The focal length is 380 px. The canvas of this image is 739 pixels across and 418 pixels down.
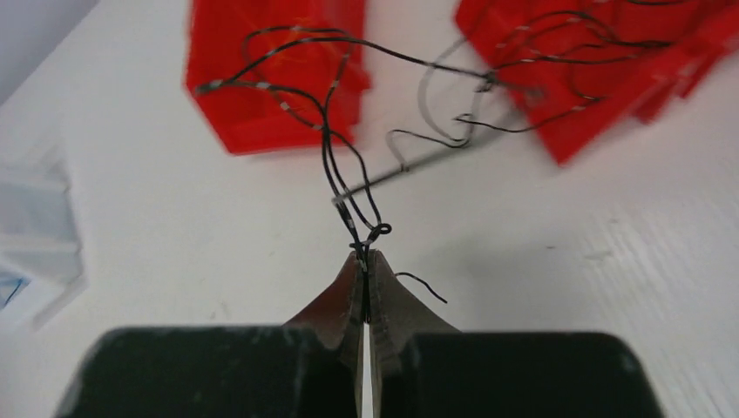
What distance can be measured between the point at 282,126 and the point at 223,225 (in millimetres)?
127

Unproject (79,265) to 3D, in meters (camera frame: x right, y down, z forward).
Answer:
(-0.346, 0.063, 0.444)

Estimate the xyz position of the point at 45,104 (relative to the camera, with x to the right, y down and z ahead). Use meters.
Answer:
(-0.471, -0.158, 0.541)

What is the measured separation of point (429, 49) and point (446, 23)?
0.022m

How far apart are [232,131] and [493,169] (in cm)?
20.1

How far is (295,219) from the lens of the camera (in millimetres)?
314

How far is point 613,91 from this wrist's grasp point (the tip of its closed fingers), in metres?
0.133

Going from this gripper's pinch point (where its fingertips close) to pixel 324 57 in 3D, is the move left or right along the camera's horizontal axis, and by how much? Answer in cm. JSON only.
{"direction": "left", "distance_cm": 2.7}

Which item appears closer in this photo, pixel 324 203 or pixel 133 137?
pixel 324 203

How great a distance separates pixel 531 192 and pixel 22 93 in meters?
0.745

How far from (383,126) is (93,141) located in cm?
40.3

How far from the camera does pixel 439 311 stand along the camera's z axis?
0.251m

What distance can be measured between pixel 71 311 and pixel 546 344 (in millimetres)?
562

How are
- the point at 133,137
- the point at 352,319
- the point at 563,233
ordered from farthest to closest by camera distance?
the point at 133,137 → the point at 563,233 → the point at 352,319

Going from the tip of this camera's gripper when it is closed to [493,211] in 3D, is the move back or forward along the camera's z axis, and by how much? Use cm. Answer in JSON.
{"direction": "forward", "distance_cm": 9.5}

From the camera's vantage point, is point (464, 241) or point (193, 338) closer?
point (193, 338)

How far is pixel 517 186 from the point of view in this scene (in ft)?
0.787

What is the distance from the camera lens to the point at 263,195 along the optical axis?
333 mm

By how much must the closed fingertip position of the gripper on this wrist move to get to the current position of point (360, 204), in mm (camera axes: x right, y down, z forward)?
(-6, -24, 139)

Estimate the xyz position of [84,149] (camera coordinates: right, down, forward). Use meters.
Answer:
(-0.365, -0.081, 0.477)

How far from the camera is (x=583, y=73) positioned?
0.749 ft

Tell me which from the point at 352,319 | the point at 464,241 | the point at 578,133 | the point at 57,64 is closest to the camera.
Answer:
the point at 352,319

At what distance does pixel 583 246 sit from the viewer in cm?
21.9

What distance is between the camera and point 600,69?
0.225 meters

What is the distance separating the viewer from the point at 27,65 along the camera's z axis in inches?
22.64

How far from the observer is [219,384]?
0.097 feet

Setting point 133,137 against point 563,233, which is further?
point 133,137
